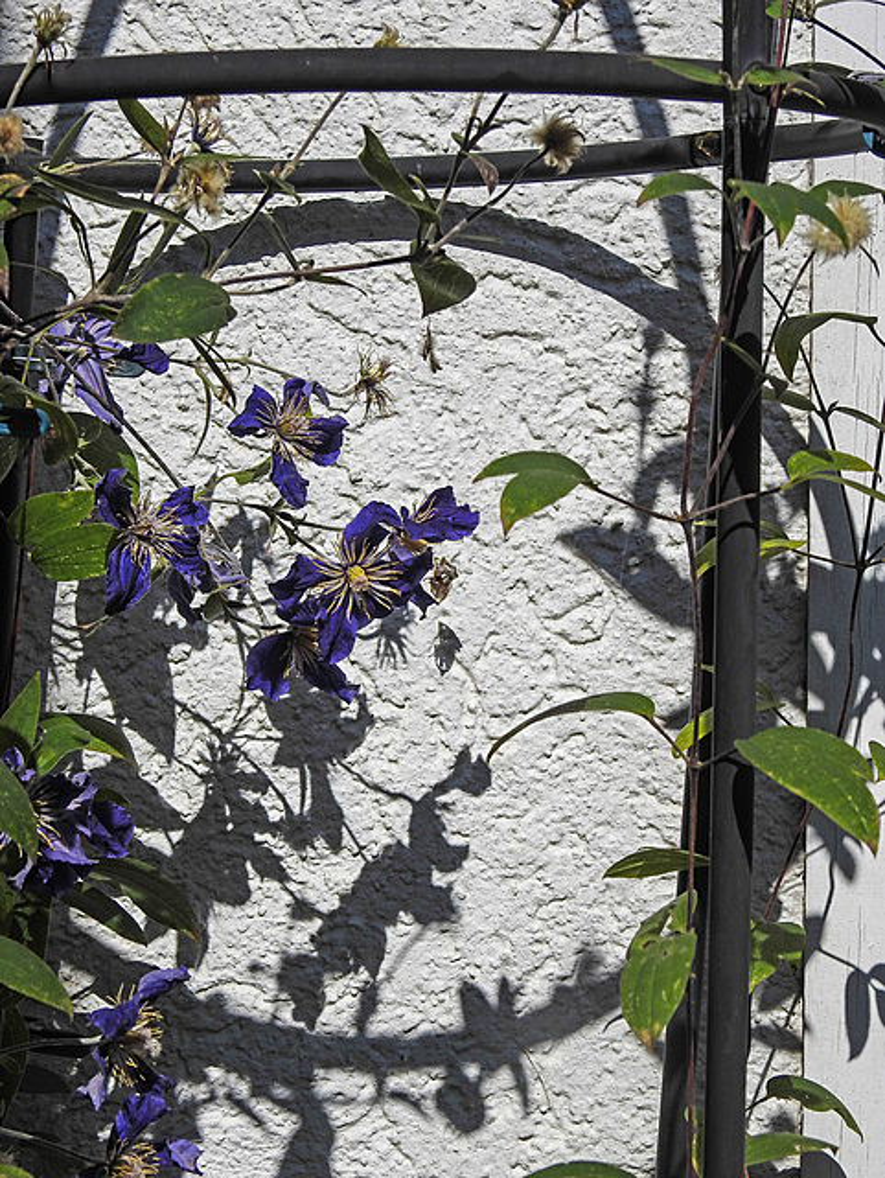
Q1. Of the green leaf seen at (586,705) and the horizontal metal pipe seen at (510,164), which is a longer way from the camera?
A1. the horizontal metal pipe

